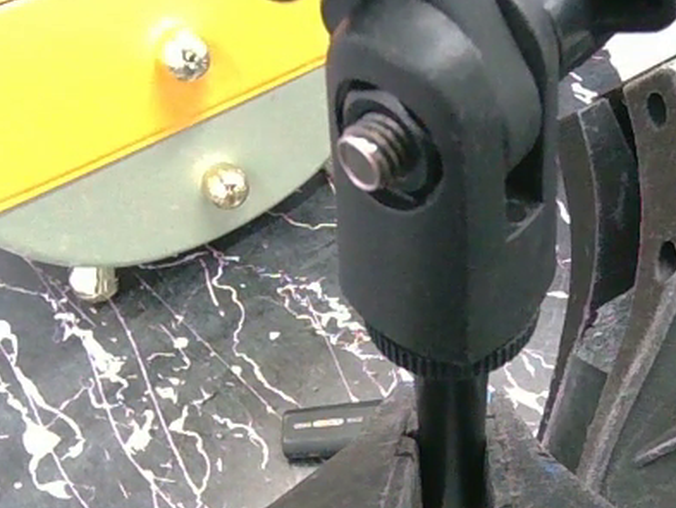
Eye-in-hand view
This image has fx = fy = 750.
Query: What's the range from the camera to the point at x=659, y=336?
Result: Approximately 149mm.
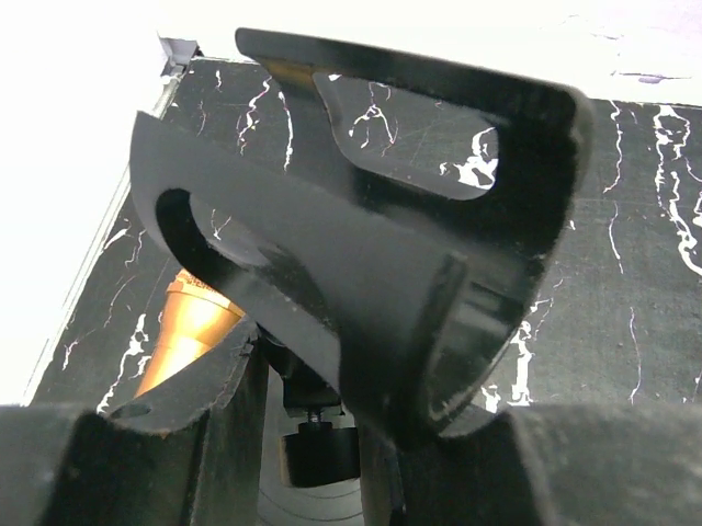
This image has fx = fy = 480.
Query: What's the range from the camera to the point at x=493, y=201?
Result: Approximately 68mm.
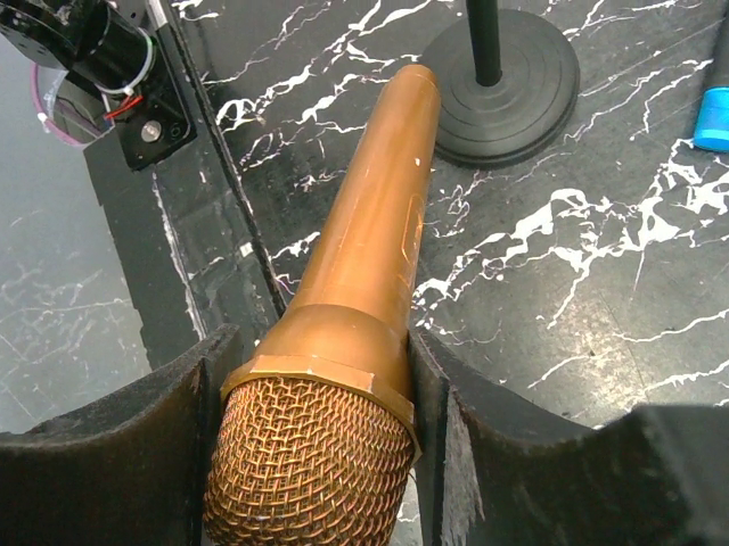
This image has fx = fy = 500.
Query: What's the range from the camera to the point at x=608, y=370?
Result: Approximately 297mm.
